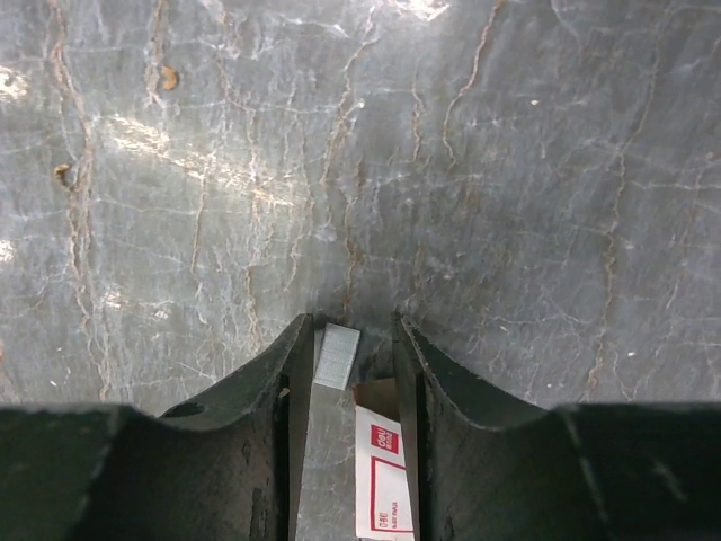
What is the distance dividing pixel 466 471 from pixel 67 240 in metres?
0.150

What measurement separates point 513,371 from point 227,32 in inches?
5.62

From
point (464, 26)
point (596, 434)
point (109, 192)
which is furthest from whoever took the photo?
point (109, 192)

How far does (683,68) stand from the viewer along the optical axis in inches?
4.76

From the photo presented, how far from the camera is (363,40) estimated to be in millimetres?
124

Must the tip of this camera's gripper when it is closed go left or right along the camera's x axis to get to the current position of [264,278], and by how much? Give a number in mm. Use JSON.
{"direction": "left", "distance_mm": 30}

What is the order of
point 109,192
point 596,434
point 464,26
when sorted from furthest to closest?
1. point 109,192
2. point 464,26
3. point 596,434

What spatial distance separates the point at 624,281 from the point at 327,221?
0.099 meters

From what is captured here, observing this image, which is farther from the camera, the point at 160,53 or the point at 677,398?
the point at 677,398

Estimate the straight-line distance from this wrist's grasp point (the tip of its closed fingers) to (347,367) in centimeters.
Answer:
2.0

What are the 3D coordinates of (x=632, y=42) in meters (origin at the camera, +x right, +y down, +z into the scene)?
(0.075, -0.063, 0.120)

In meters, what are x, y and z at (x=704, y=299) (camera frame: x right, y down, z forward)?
(0.114, 0.009, 0.143)

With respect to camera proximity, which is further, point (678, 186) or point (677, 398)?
point (677, 398)

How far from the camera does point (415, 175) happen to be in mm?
135

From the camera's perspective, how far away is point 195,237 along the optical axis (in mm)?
147

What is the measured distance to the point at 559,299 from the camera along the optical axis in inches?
5.75

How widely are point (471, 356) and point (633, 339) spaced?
0.181 ft

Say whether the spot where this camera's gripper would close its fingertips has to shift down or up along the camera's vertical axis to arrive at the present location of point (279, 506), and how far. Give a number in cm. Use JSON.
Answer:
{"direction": "down", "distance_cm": 3.2}

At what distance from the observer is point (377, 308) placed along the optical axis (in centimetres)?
15.1

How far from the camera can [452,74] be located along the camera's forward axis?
0.411 ft

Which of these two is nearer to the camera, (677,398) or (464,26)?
(464,26)

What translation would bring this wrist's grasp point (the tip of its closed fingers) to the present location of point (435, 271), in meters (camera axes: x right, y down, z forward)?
(0.028, -0.018, -0.004)

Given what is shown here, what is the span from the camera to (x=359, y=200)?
0.456 feet

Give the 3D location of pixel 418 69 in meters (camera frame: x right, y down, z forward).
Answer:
(0.017, -0.058, 0.125)

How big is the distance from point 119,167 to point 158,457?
124 millimetres

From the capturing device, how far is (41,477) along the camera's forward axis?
3.1 centimetres

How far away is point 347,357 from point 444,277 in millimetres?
45
